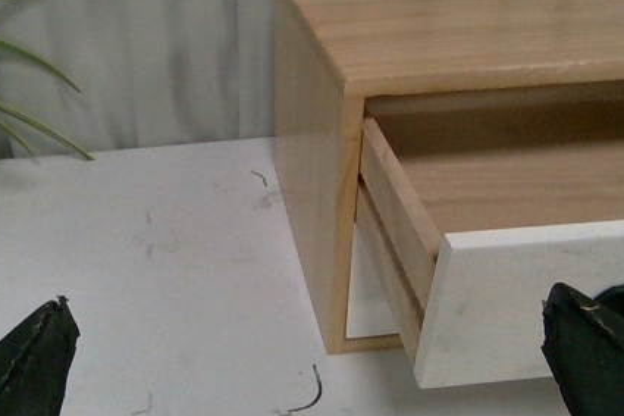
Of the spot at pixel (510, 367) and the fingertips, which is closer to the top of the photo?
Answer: The fingertips are nearer the top of the photo than the spot at pixel (510, 367).
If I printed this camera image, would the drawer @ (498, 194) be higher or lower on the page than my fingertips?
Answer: In the camera image, the drawer @ (498, 194) appears higher than the fingertips.
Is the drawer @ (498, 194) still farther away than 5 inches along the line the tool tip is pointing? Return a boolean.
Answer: true
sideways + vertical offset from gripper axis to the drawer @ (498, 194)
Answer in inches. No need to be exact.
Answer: You'd move 6 inches right and 5 inches down.
